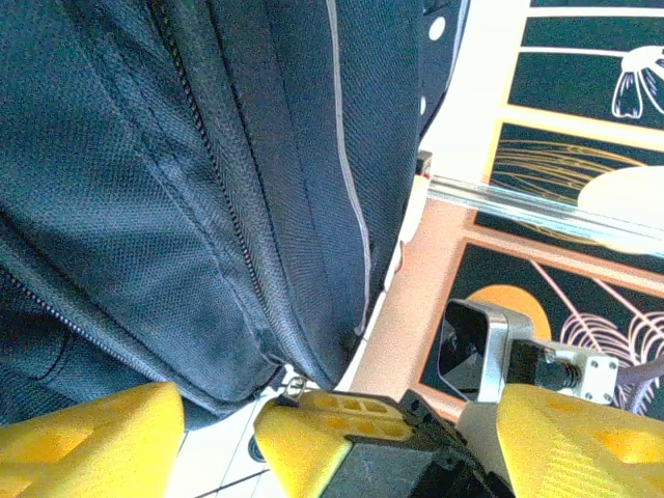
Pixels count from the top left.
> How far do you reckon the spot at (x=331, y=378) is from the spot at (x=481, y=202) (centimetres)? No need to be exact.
77 centimetres
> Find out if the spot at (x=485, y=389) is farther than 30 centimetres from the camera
no
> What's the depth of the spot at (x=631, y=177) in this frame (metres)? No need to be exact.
0.67 metres
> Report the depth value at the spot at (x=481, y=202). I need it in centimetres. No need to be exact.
87 centimetres
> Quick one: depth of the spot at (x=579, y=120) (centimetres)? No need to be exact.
60 centimetres
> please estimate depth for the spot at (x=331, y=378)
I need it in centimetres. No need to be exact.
19 centimetres
